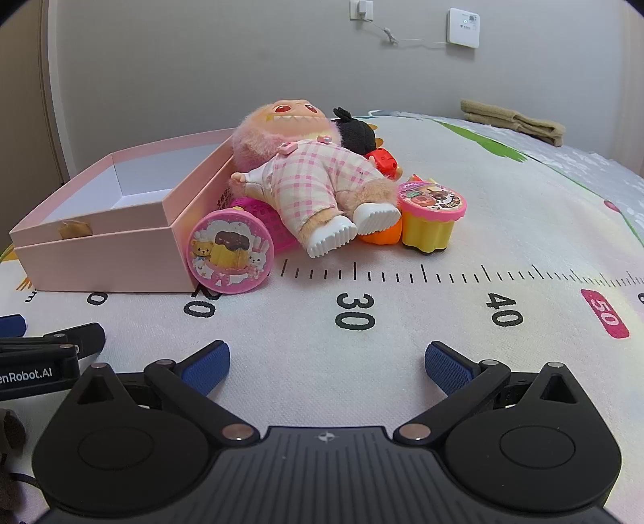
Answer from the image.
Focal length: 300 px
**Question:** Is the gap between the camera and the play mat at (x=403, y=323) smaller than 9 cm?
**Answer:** no

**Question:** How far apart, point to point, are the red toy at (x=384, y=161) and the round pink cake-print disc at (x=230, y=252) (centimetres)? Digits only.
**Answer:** 17.8

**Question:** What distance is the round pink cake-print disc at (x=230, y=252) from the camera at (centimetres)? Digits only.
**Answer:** 17.9

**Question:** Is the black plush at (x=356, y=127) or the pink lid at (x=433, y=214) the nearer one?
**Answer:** pink lid

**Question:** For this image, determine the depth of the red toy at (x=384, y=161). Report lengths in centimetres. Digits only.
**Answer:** 27.5

